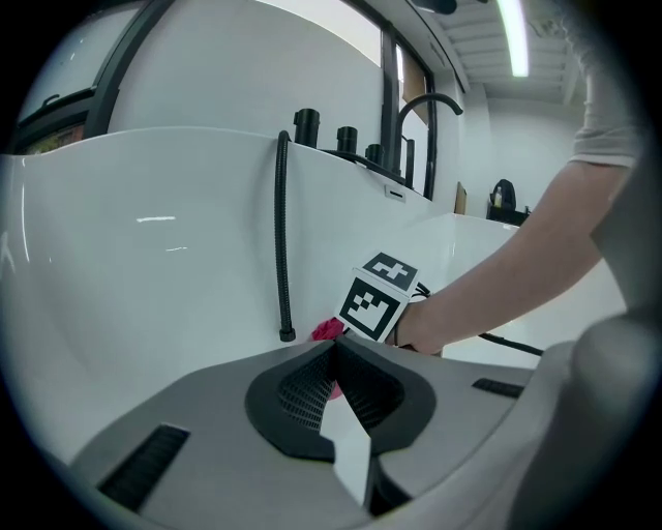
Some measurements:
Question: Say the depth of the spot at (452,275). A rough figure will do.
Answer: ~76 centimeters

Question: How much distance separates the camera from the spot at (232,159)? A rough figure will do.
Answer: ~15 centimeters

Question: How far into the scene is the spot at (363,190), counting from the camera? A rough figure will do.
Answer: ~29 centimeters

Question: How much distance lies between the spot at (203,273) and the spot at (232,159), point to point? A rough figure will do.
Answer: ~14 centimeters

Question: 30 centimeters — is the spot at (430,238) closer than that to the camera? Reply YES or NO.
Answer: NO

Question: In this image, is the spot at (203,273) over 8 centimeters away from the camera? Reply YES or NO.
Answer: YES

